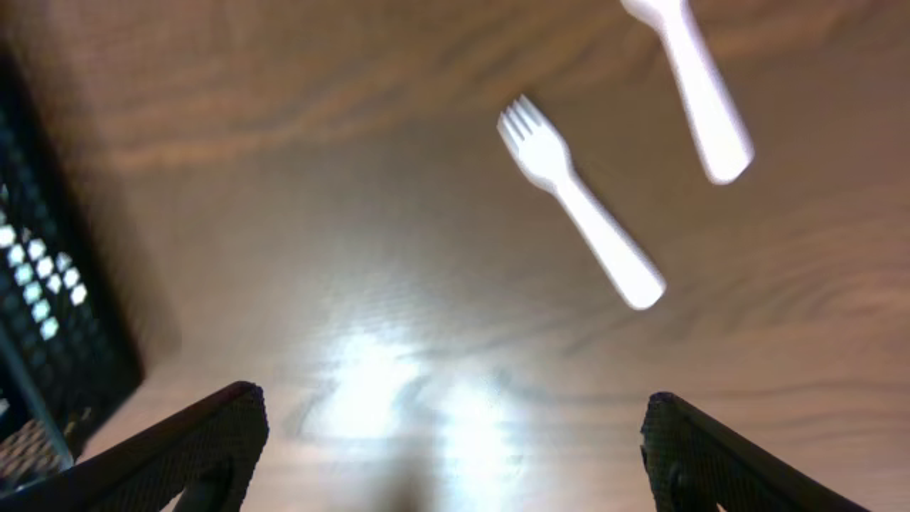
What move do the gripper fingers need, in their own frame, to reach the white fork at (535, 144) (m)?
Right 0.052 m, up 0.013 m, forward 0.221 m.
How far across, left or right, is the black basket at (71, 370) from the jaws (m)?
Left 0.254 m.
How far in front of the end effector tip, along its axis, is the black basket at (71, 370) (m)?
Approximately 0.171 m.
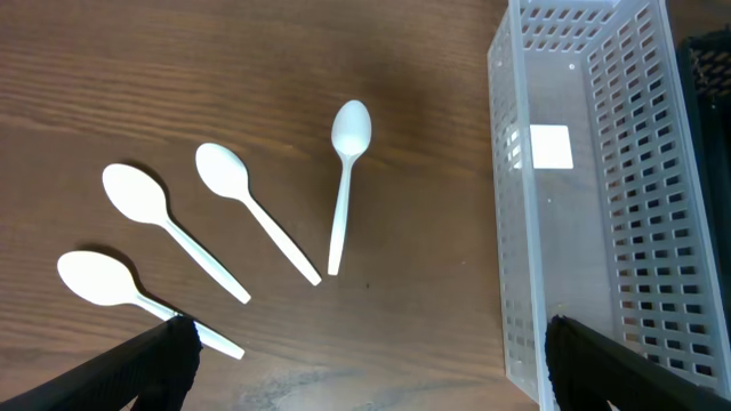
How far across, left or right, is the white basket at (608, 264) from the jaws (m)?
Right 0.223 m.
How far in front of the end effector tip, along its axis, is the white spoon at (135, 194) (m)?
Approximately 0.225 m.
